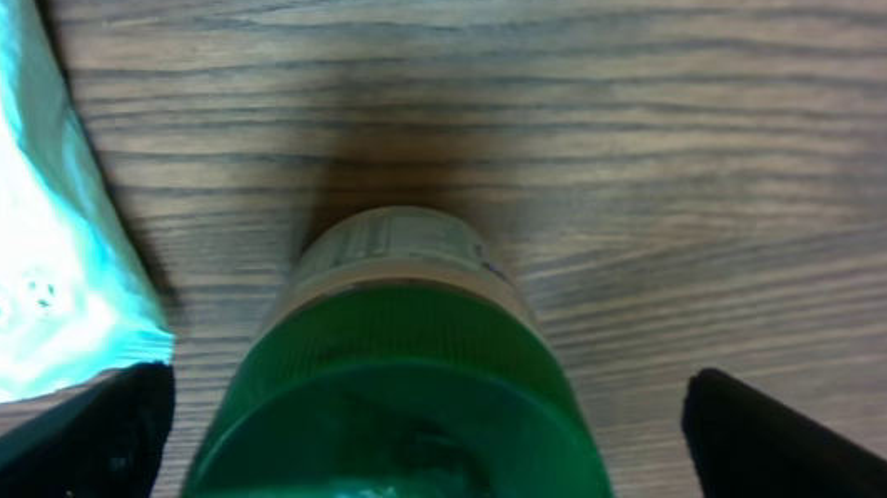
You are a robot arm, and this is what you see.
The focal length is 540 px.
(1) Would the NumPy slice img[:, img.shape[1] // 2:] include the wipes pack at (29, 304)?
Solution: no
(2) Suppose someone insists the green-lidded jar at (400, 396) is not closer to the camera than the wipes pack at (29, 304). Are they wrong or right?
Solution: wrong
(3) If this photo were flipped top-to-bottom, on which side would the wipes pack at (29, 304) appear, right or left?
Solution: left
